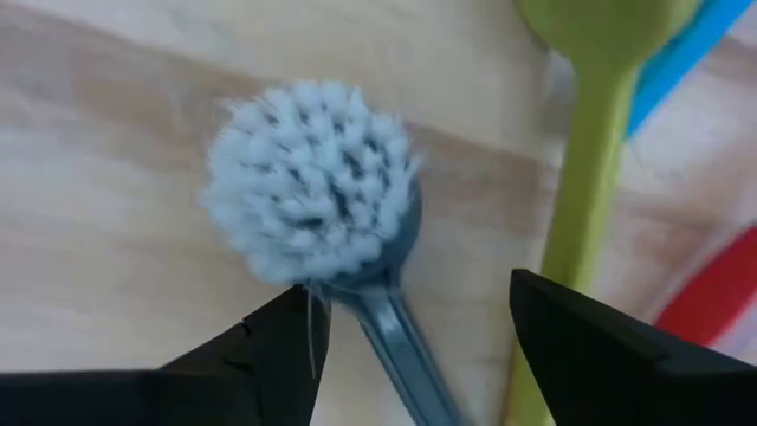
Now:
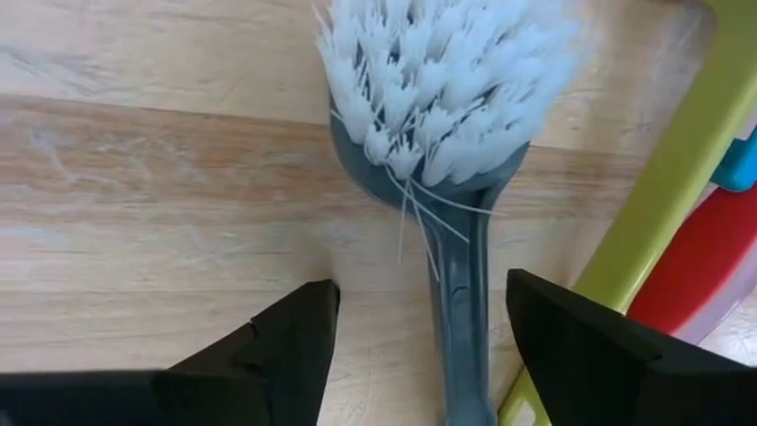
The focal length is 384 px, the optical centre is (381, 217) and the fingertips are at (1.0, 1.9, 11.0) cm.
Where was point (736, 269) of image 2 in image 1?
[749, 308]
